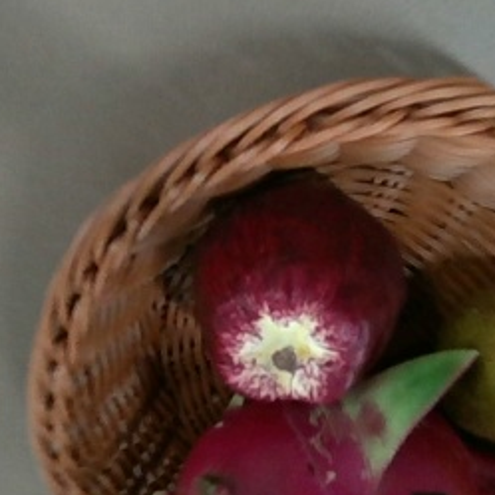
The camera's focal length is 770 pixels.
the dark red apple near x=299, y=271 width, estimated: 2.6in
